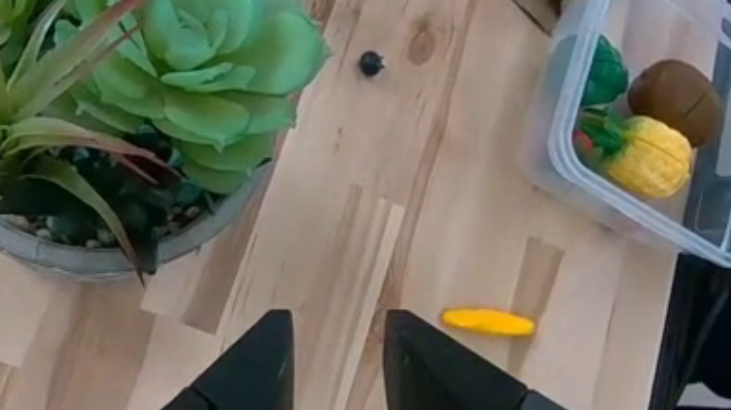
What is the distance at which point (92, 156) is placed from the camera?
0.169 meters

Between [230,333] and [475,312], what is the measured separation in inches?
6.15

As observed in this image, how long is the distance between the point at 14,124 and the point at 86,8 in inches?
1.62

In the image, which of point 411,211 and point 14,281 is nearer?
point 14,281

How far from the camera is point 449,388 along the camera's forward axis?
0.077 metres

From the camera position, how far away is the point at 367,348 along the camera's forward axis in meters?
0.369

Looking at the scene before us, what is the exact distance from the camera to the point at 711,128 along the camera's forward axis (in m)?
0.459

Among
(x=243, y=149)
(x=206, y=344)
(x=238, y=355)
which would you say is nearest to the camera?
(x=238, y=355)

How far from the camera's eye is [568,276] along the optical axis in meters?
0.444

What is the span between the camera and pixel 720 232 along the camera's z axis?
448 mm

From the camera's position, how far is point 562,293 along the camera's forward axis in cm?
43.9

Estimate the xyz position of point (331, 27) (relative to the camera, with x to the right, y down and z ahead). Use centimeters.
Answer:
(-2.3, -11.1, 39.1)

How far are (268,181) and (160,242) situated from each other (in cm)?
15.9

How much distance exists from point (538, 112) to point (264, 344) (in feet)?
1.272

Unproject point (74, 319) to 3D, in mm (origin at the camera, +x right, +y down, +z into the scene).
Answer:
(-149, 59, 299)

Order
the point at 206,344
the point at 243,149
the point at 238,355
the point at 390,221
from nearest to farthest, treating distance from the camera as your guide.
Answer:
1. the point at 238,355
2. the point at 243,149
3. the point at 206,344
4. the point at 390,221

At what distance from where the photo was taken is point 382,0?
16.17 inches

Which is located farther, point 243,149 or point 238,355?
point 243,149

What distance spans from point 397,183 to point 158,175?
23.2 cm

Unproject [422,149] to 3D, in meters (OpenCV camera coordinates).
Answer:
(0.035, -0.036, 0.407)

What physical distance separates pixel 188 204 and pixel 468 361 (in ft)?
0.424

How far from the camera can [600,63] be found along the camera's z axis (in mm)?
420

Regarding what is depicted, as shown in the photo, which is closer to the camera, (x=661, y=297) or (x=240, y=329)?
(x=240, y=329)
